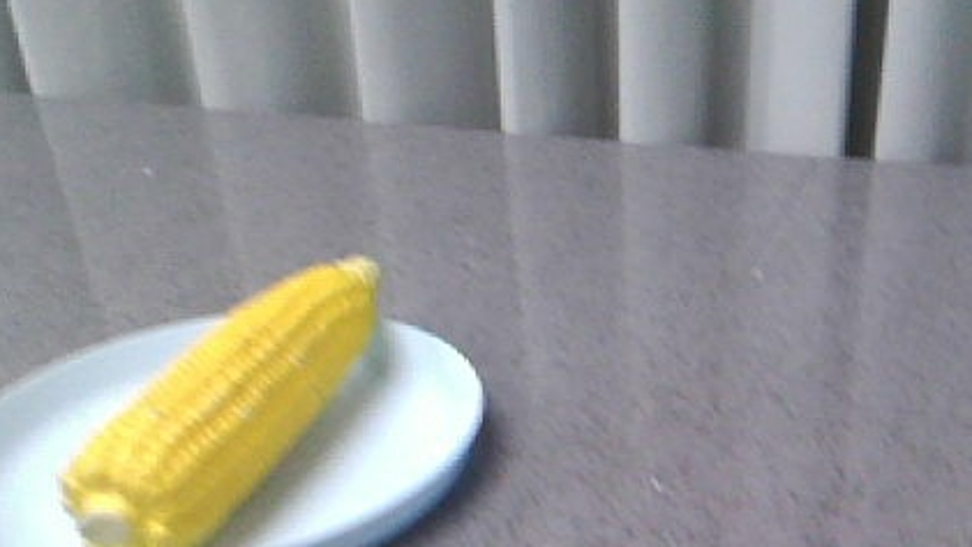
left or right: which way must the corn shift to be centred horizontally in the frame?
right

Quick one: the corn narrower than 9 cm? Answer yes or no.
yes

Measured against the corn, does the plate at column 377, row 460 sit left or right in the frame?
right

